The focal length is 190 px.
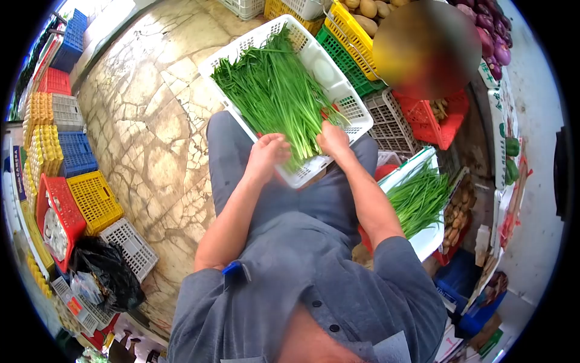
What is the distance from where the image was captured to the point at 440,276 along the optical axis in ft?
4.583

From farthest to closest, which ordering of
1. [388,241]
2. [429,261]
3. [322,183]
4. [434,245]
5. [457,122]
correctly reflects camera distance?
[429,261] > [434,245] > [457,122] > [322,183] > [388,241]

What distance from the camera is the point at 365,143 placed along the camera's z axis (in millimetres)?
568

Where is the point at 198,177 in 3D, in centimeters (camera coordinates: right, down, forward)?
(-49.8, 1.5, 97.9)

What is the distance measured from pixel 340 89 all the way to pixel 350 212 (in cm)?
40.2

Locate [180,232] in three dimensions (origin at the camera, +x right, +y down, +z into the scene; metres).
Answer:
(-0.677, 0.367, 1.008)

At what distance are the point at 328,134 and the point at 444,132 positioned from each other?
685 mm

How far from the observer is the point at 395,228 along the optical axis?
353 mm

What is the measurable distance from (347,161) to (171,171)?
972 mm

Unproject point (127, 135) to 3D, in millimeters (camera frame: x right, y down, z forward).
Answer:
(-1015, -255, 841)

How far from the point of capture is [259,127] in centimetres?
59.3

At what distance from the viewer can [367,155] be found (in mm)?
543

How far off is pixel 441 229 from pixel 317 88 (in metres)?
1.004

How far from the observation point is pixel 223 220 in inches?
14.96

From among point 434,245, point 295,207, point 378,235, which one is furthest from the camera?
point 434,245

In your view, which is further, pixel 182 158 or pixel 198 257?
pixel 182 158

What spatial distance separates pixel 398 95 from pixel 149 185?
1487 mm

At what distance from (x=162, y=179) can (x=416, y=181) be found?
53.02 inches

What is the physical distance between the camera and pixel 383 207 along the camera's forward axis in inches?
15.12

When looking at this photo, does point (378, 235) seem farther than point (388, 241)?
Yes

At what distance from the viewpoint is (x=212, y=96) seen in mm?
940

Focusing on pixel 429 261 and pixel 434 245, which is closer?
pixel 434 245

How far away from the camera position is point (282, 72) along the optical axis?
575 millimetres
